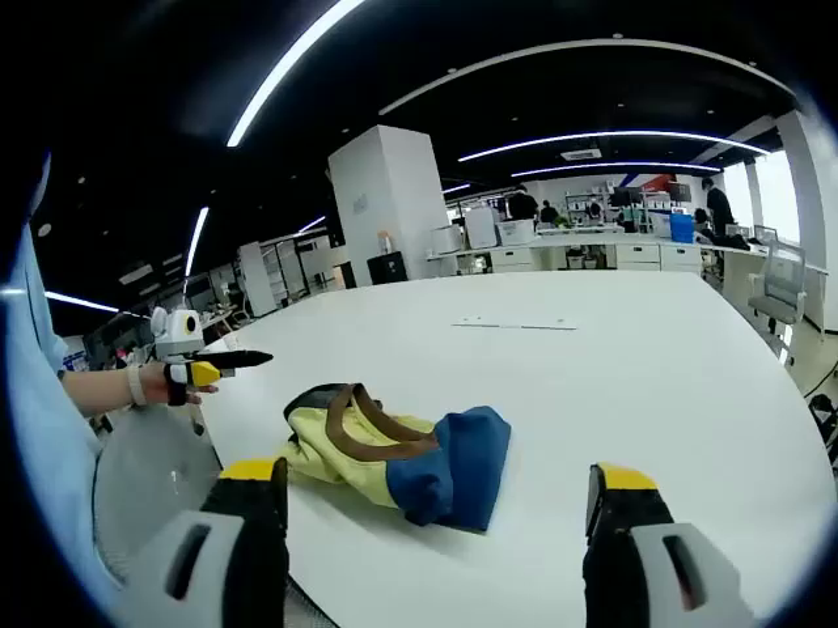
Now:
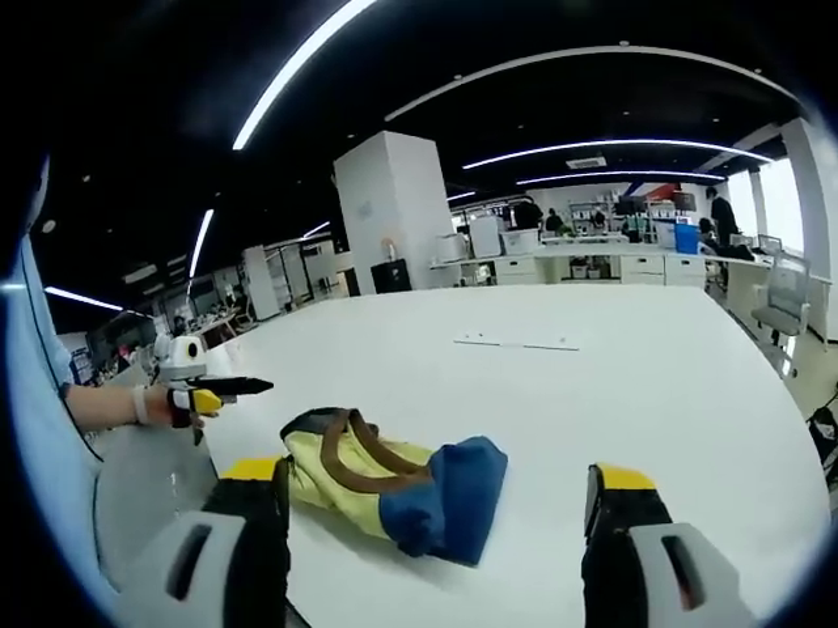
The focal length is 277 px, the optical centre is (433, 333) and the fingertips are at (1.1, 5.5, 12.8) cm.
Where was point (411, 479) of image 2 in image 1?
[417, 445]
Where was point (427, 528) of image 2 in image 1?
[436, 493]
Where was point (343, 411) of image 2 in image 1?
[347, 386]
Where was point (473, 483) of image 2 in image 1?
[478, 450]
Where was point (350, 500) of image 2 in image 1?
[356, 470]
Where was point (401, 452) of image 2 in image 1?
[405, 422]
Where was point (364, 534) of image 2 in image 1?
[371, 504]
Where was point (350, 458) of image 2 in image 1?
[355, 430]
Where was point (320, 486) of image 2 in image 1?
[325, 457]
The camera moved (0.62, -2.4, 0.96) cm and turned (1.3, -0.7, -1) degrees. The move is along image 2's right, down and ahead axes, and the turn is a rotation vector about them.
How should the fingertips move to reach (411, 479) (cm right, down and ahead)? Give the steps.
Match in image 1: (417, 445)
Lens distortion: too large to triangulate
Depth ≈ 22.3 cm
Right of the camera ≈ -2.0 cm
Down from the camera ≈ 13.1 cm
From the fingertips = (right, down, depth) - fingertips = (-2.0, 13.1, 22.3) - (1.1, 5.5, 12.8) = (-3.1, 7.6, 9.5) cm
Between the fingers? no
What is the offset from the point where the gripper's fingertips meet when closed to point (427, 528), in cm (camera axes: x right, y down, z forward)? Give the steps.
Match in image 1: (436, 493)
Lens distortion: too large to triangulate
Depth ≈ 17.2 cm
Right of the camera ≈ -0.5 cm
Down from the camera ≈ 14.8 cm
From the fingertips = (right, down, depth) - fingertips = (-0.5, 14.8, 17.2) - (1.1, 5.5, 12.8) = (-1.6, 9.3, 4.4) cm
Between the fingers? no
